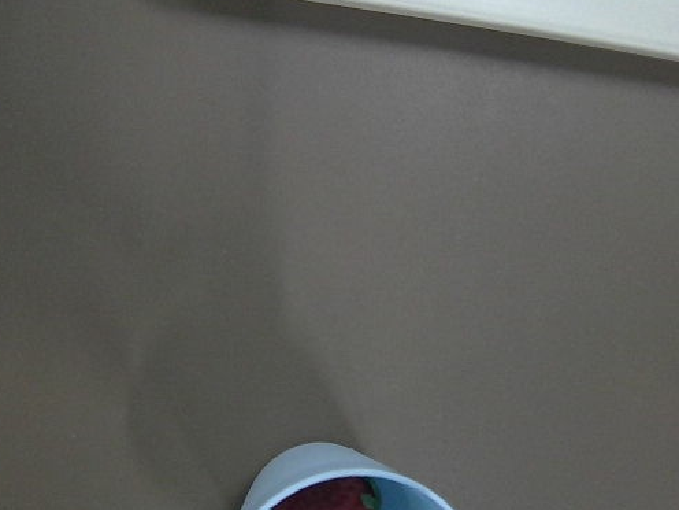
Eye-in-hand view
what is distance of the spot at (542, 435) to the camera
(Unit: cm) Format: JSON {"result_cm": 26.9}
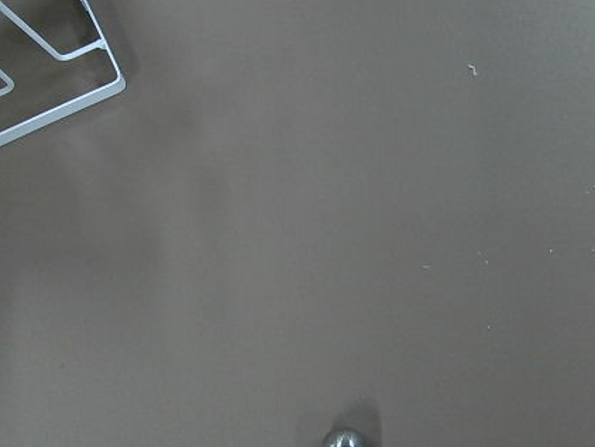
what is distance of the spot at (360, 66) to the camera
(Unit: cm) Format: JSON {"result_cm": 39.6}
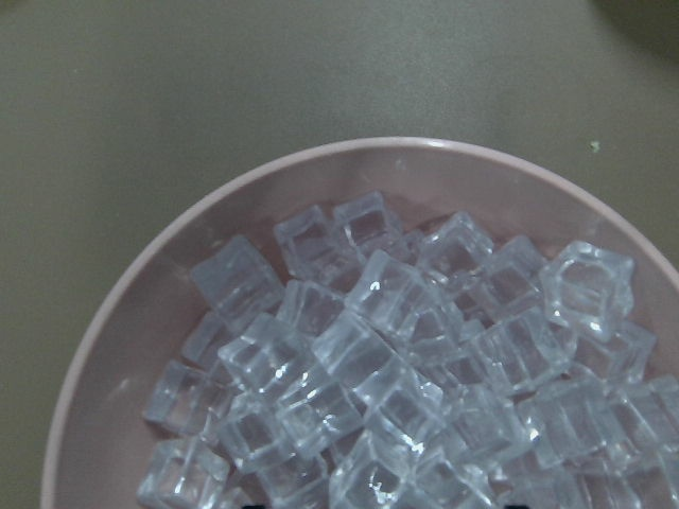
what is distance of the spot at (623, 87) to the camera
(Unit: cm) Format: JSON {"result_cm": 26.7}
